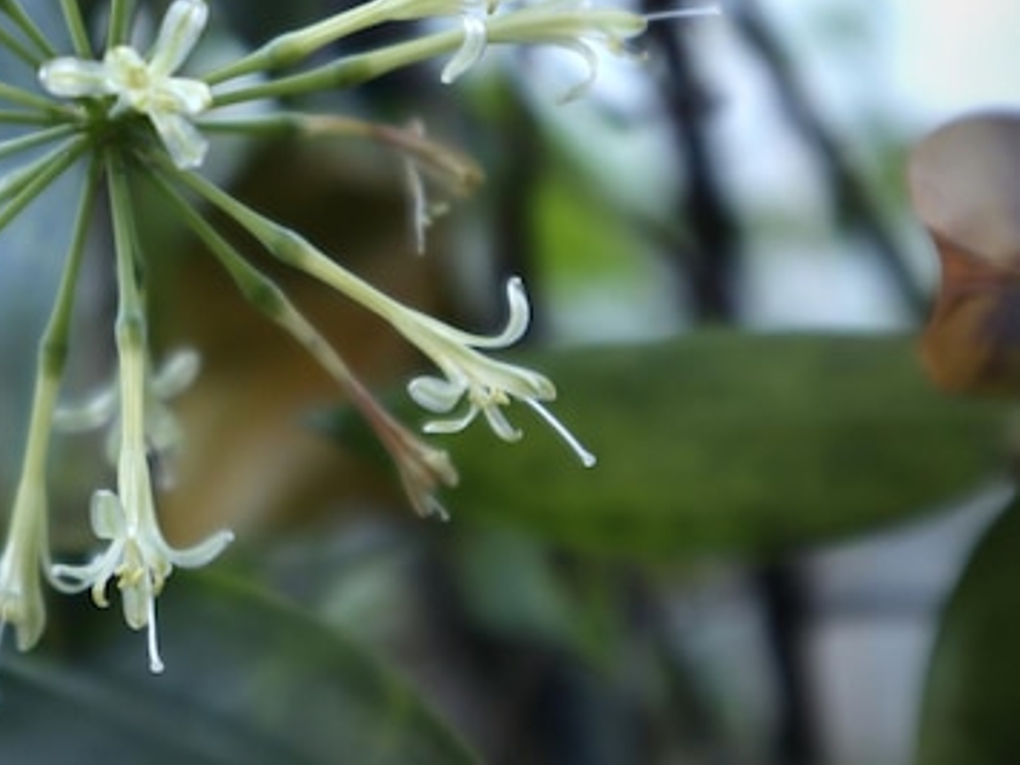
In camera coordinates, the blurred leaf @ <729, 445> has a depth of 254 millimeters.
